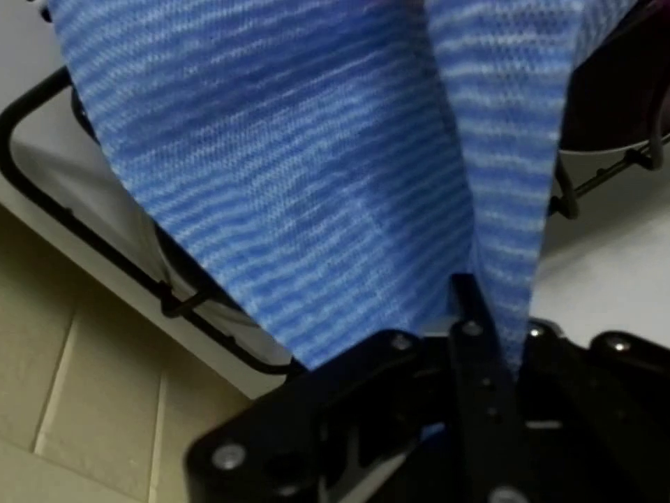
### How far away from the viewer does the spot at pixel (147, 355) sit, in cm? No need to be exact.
39 centimeters.

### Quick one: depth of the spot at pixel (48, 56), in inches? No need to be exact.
10 inches.

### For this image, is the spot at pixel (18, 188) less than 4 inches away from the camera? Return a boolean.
False

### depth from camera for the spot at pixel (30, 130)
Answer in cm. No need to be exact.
24 centimeters.

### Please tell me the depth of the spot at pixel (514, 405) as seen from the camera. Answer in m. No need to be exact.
0.09 meters.

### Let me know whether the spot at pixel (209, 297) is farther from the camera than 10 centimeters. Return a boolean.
True

